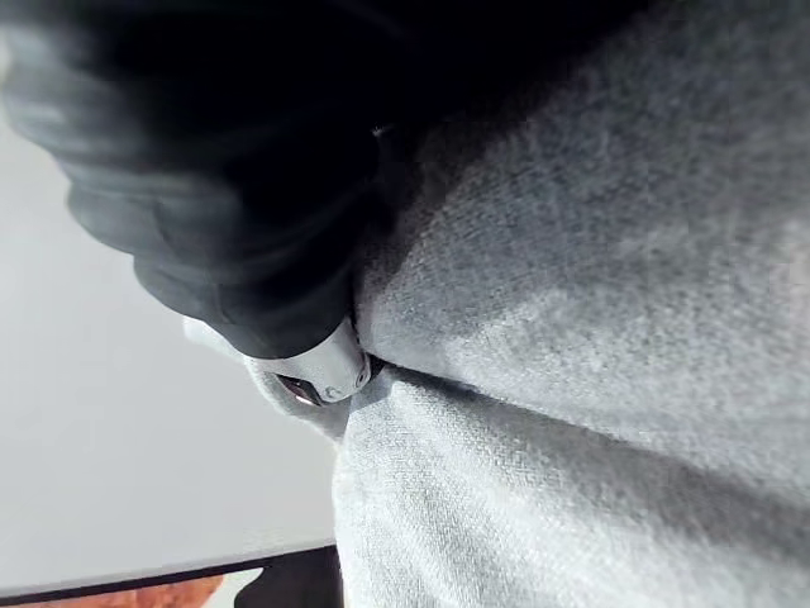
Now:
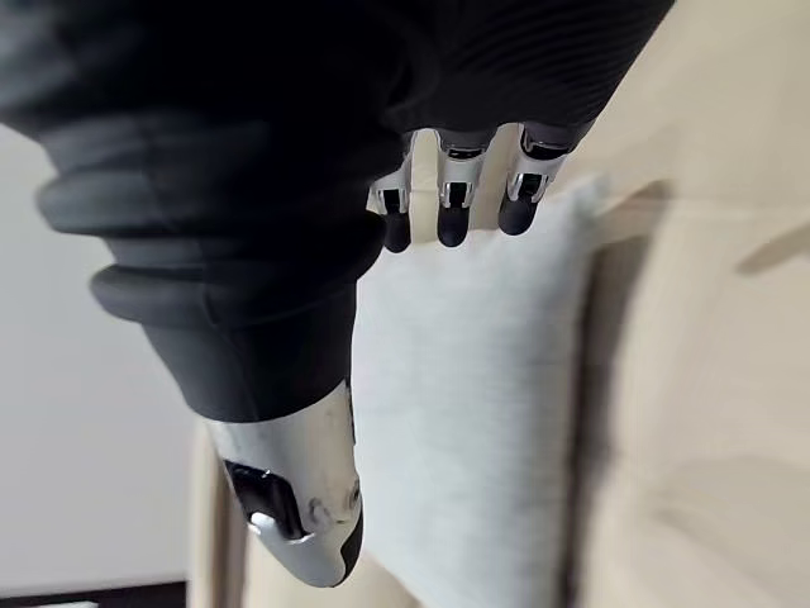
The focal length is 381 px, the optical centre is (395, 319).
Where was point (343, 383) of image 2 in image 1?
on the gripper
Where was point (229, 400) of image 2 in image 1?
on the gripper
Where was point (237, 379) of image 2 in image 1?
on the gripper
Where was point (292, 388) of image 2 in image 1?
on the gripper
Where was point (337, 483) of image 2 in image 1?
moved
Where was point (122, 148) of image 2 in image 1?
on the gripper
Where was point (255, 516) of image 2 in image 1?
on the gripper
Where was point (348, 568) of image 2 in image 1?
on the gripper
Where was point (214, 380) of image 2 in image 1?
on the gripper
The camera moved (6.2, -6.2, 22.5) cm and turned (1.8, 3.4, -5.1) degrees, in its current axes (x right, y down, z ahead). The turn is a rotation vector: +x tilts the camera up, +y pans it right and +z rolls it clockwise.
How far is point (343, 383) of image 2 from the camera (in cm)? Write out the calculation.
Same point in image 1: it moves with the camera, so can't triangulate
Estimated depth ≈ 6.9 cm
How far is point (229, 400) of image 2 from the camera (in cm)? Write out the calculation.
Same point in image 1: it moves with the camera, so can't triangulate
Estimated depth ≈ 6.0 cm
